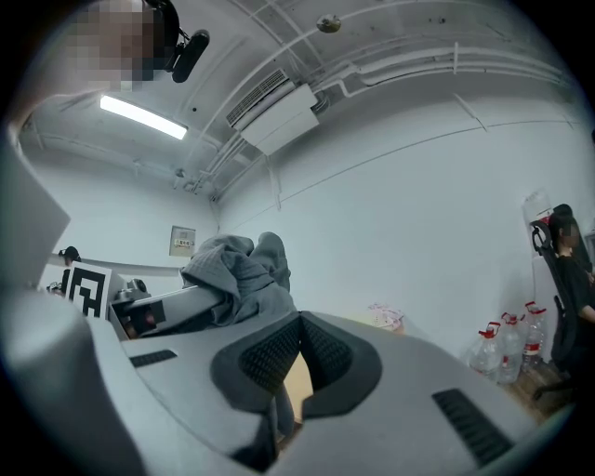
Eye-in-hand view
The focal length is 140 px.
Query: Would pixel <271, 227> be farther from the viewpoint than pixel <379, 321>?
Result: yes
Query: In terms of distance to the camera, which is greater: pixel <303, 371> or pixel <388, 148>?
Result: pixel <388, 148>
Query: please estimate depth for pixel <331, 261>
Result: roughly 1.39 m
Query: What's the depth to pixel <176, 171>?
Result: roughly 1.71 m
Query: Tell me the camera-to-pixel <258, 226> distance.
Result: roughly 2.09 m
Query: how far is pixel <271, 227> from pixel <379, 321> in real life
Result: roughly 1.65 m
